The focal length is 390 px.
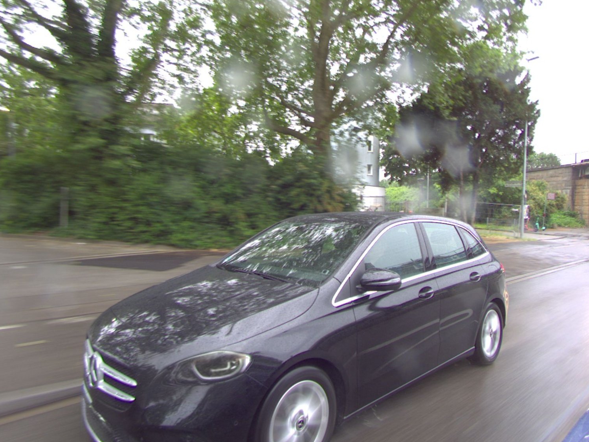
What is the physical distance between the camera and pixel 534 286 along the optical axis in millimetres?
8533

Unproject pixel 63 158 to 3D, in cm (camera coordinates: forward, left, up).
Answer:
(1361, 816, 212)

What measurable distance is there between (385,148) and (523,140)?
24559 mm

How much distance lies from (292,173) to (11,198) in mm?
11733

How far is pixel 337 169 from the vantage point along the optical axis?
16.1 meters

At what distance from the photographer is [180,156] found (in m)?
15.5

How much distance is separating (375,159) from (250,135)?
26.9 meters

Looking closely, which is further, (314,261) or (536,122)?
(536,122)

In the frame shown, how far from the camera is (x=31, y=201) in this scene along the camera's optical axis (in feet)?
49.7

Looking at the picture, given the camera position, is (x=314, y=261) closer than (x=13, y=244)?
Yes

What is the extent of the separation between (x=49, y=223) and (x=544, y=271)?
16.9 m

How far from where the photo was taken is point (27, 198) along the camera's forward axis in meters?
15.3

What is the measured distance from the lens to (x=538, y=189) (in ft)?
109

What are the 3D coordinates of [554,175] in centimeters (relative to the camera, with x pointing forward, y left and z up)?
(4313, -2845, 480)

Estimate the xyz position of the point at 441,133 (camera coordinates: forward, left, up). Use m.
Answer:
(21.56, -8.07, 4.66)

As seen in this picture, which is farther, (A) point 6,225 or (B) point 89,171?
(A) point 6,225

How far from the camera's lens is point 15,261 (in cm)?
964

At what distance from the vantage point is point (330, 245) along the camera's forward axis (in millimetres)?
4549

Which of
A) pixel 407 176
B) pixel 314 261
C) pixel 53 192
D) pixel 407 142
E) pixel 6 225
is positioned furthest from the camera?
pixel 407 176

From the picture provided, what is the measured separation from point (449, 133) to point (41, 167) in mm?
19864

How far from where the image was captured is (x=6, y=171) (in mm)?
16302

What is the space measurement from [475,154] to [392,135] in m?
5.11

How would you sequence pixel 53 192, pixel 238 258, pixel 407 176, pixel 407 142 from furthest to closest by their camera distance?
pixel 407 176
pixel 407 142
pixel 53 192
pixel 238 258
